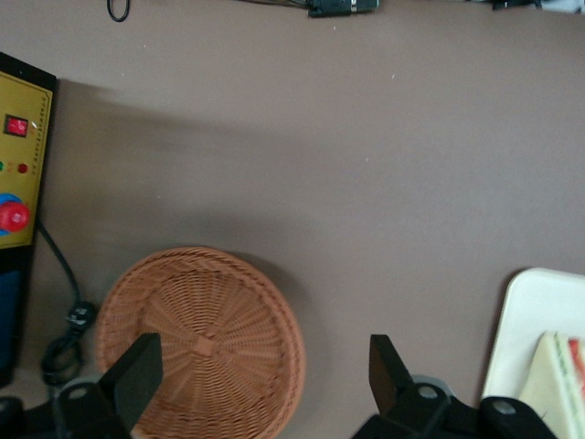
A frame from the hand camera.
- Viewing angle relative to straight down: 9°
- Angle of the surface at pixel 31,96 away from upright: 3°
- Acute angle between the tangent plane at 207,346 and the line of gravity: 89°
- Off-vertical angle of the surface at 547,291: 89°
